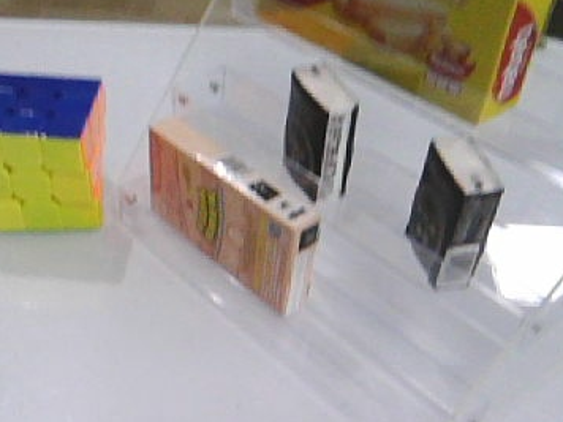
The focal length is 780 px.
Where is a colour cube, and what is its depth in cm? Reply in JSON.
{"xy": [34, 130], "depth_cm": 54.7}
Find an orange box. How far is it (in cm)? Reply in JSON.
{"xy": [451, 30], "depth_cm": 43.3}
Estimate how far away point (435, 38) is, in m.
0.443
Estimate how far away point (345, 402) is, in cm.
49.7
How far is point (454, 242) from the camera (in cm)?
43.0
